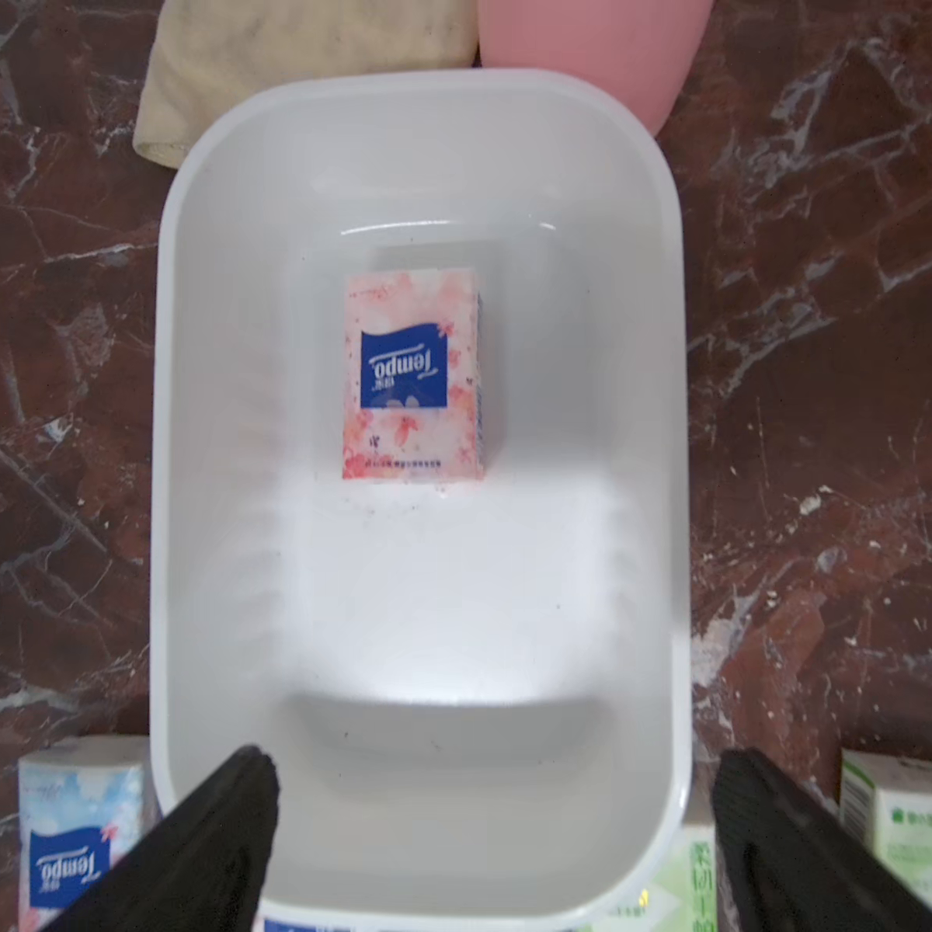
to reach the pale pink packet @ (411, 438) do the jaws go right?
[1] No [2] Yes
[1]
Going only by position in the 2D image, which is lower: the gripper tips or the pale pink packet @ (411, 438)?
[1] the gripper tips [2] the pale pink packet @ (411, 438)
[1]
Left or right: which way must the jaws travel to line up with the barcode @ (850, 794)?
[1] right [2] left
[1]
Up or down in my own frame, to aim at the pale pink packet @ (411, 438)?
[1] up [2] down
[1]
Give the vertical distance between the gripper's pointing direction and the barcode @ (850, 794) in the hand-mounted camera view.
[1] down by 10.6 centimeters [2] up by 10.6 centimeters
[1]
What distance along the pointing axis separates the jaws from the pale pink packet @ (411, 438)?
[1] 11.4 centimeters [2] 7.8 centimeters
[1]
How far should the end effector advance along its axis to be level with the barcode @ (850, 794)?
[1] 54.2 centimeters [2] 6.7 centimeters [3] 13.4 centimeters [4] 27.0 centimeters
[2]
